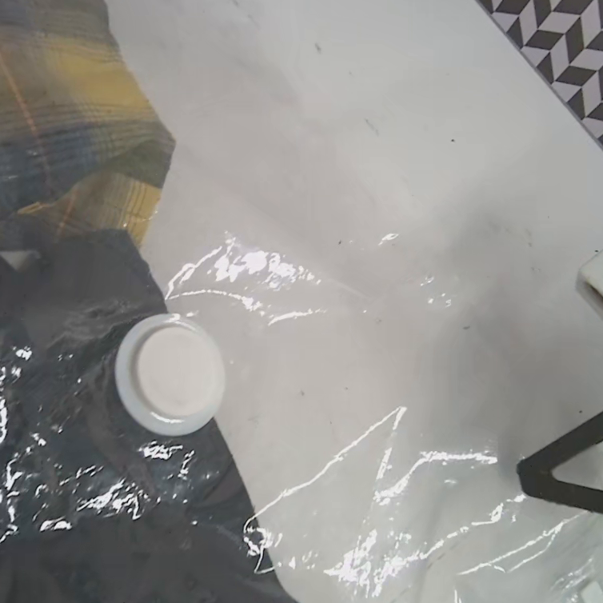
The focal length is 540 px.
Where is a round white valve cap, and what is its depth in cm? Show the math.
Location: (168, 369)
Endpoints: (169, 314), (169, 435)
Size in the image = 435 - 314 = 121 px
Real size ≈ 5.7 cm
Depth = focal length × real size / size in the image = 540 × 5.7 / 121 = 25.4 cm
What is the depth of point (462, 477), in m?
0.318
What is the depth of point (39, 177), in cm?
22.7
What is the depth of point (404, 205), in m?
0.395
